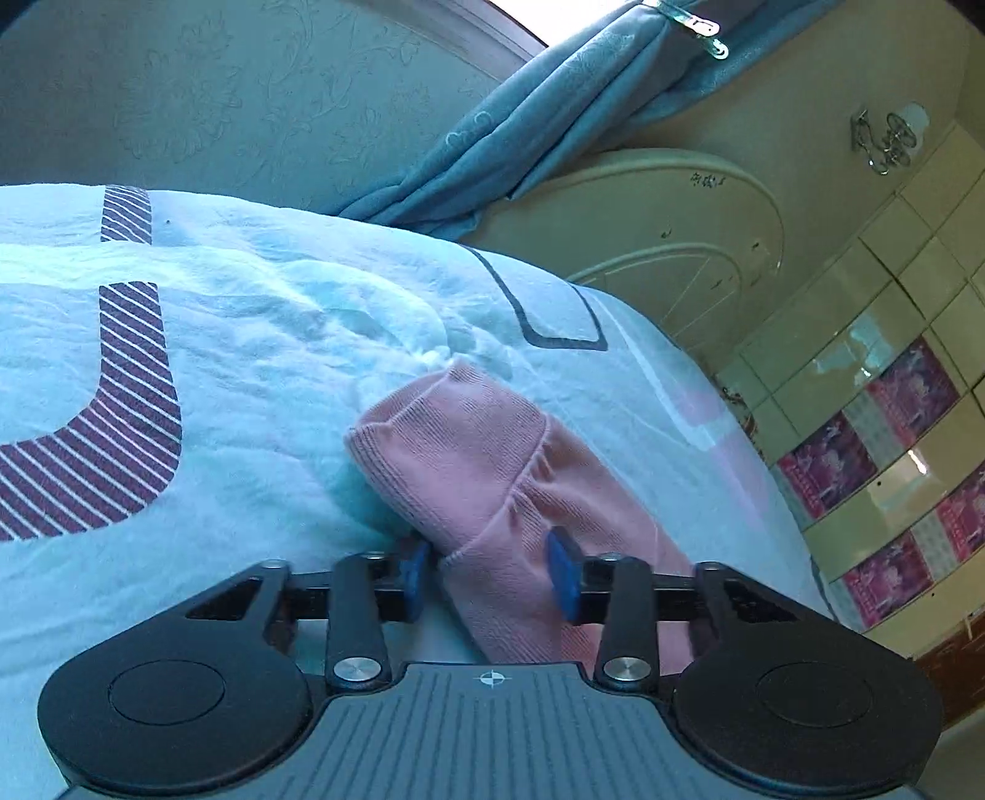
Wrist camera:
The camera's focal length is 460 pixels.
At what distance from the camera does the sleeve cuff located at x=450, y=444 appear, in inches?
5.9 inches
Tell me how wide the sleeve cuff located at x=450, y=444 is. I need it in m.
0.050 metres
